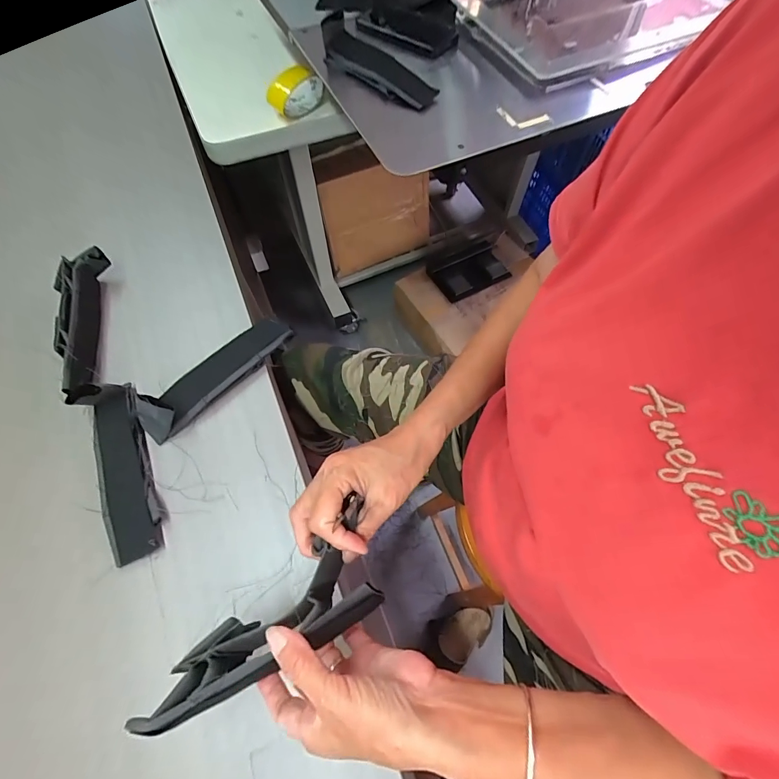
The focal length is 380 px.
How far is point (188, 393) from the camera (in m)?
0.41
